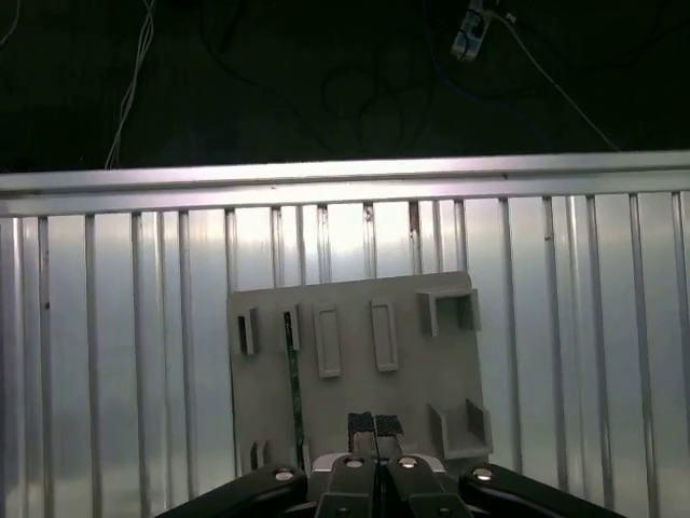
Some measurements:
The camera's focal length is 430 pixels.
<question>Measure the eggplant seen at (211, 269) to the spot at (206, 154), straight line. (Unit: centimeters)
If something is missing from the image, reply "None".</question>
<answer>None</answer>
<question>Find the shiny ribbed aluminium table. Give the pixel, then the depth in centimeters. If something is missing from the image, reply "None".</question>
<answer>(130, 325), 35.9 centimetres</answer>
<question>Tell me which of the spot at (553, 53) and the spot at (16, 277) sits nearer to the lens.</question>
<answer>the spot at (16, 277)</answer>
